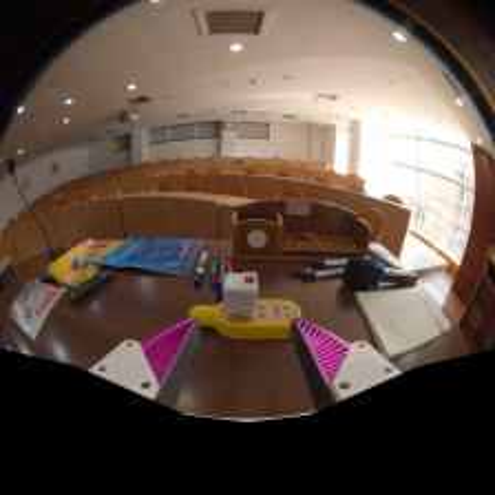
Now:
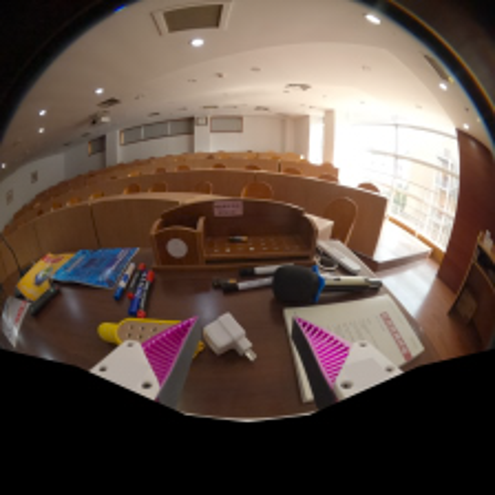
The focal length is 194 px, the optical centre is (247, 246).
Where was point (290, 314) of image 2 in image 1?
[362, 296]
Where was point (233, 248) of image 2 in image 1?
[303, 243]
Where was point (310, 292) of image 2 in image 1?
[373, 280]
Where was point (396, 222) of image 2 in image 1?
[416, 235]
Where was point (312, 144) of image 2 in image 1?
[338, 154]
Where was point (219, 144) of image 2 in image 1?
[246, 150]
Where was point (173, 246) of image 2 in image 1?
[254, 237]
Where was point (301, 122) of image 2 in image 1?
[327, 132]
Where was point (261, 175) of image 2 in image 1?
[293, 182]
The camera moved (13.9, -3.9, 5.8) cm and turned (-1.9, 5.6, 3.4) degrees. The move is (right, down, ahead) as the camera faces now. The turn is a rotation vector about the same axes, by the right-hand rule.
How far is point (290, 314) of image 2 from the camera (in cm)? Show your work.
Same point in image 1: (362, 296)
Lens distortion: too large to triangulate
Estimated depth ≈ 32.5 cm
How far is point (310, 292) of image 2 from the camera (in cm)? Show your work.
Same point in image 1: (373, 280)
Lens distortion: too large to triangulate
Estimated depth ≈ 34.3 cm
